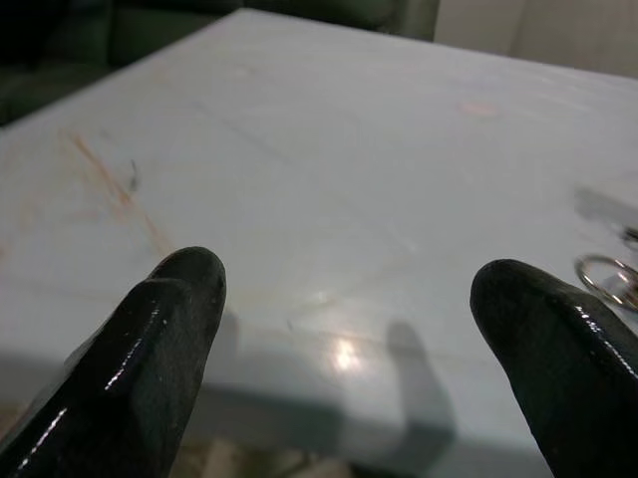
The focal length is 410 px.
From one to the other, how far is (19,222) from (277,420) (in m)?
0.170

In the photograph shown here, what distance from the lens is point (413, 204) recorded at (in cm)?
27.3

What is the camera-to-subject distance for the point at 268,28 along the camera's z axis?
787 mm

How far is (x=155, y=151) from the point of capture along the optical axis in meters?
0.289

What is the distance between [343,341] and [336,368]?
15 millimetres

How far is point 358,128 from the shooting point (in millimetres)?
374

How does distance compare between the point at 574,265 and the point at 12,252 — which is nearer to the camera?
the point at 12,252

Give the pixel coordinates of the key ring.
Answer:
[605, 278]

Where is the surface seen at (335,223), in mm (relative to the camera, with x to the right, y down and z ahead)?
(8, -10, 244)

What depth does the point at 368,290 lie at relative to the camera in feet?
0.659

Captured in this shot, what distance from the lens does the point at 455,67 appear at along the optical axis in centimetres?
73.7

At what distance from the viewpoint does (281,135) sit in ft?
1.114

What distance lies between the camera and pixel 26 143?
277 millimetres

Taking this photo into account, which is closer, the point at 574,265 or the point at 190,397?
the point at 190,397

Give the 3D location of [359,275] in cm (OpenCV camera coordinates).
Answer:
(1.9, 1.8, 20.9)

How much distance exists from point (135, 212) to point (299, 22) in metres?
0.748

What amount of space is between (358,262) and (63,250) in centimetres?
14.8

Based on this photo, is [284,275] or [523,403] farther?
[284,275]
